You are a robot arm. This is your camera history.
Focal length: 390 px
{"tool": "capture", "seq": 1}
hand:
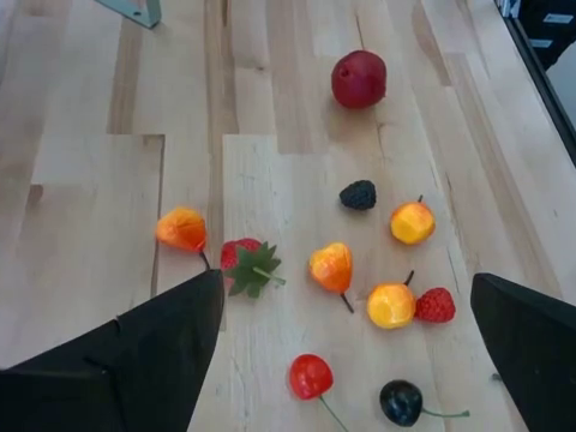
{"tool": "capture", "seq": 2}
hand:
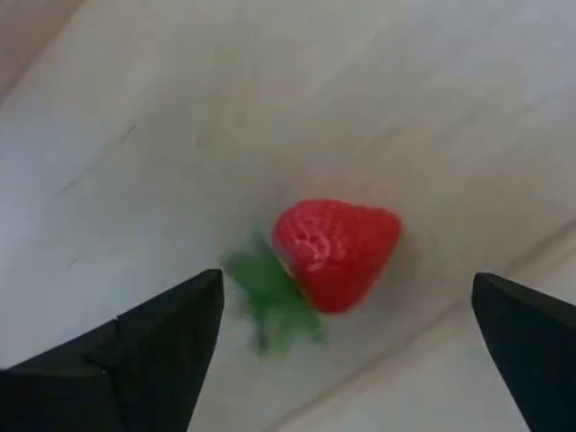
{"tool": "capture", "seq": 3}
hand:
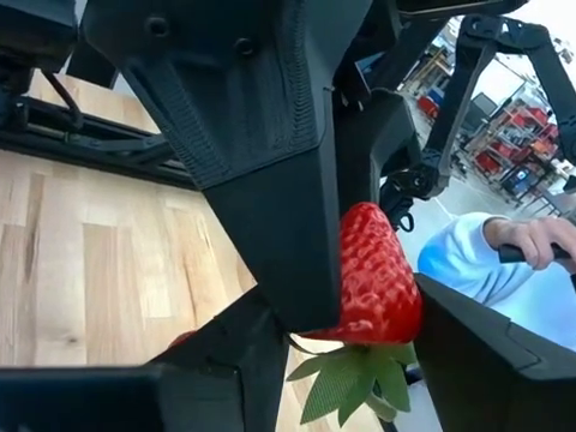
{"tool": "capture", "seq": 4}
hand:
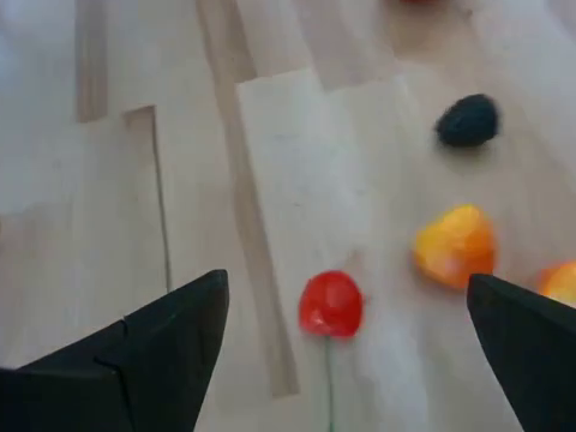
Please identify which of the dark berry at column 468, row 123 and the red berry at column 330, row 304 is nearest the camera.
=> Going with the red berry.
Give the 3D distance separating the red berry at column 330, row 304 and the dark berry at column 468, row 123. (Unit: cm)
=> Around 9.8 cm.
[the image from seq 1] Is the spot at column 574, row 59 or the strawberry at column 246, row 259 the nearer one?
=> The strawberry at column 246, row 259 is closest.
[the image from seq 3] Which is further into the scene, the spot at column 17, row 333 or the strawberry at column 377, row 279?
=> The more distant is the spot at column 17, row 333.
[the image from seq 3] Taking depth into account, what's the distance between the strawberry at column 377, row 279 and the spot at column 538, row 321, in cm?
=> Just about 81.7 cm.
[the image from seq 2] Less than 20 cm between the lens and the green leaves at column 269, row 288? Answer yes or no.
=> yes
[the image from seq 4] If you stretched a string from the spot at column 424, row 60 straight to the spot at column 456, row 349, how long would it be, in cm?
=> About 14.4 cm.
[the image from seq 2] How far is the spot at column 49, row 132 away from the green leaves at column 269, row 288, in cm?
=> The distance is about 8.6 cm.
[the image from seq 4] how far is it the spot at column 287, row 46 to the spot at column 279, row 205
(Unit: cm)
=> About 9.8 cm, straight-line.
